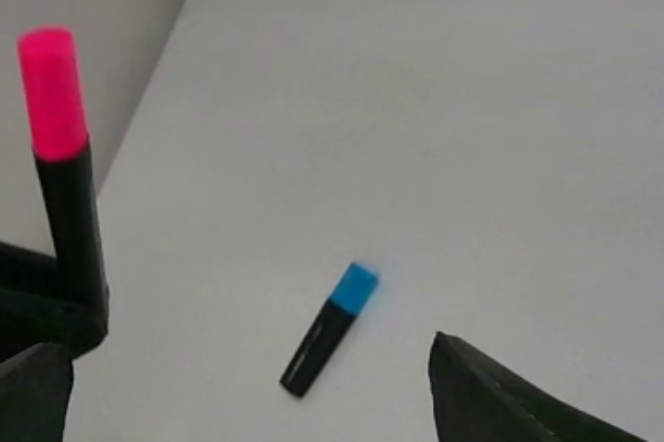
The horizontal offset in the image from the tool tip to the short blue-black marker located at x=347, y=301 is 58mm to the right.
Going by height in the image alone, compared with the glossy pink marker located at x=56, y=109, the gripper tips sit lower.
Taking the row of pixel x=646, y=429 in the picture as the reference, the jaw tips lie above it.
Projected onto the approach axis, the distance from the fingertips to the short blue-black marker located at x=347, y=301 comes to 229mm.
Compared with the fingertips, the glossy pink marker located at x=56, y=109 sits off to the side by 57mm to the left.
